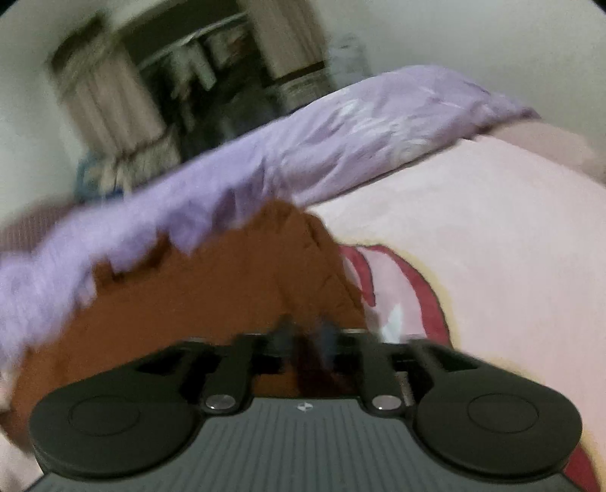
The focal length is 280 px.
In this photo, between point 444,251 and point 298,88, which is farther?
point 298,88

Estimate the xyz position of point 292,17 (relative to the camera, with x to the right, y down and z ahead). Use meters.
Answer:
(-0.107, -2.021, 1.792)

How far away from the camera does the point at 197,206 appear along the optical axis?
45.5cm

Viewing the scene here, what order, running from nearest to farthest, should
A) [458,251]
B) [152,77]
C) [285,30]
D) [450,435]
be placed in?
[450,435] < [458,251] < [285,30] < [152,77]

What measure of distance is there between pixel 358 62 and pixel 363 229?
2.179m

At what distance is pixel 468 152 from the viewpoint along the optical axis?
357 millimetres

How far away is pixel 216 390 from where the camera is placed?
0.198 ft

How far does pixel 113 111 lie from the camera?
5.931ft

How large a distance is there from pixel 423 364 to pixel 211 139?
3.496m

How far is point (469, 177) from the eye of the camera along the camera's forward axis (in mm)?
305

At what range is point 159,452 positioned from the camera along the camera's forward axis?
0.121 ft

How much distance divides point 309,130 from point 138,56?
2964 mm

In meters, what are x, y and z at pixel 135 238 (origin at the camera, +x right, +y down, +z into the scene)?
(-0.337, -0.029, 0.491)

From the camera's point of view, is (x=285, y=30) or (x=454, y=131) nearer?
(x=454, y=131)

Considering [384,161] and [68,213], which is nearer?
[384,161]

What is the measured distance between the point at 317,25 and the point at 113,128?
6.512ft

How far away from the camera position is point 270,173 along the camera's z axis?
1.412 feet

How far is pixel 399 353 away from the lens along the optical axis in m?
0.083

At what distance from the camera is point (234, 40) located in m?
2.258

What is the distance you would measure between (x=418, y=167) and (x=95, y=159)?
283.5 centimetres

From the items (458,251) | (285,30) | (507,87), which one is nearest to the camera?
(458,251)

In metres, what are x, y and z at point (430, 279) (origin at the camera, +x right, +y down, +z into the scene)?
(0.101, 0.021, 0.211)

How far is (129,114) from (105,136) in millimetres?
306
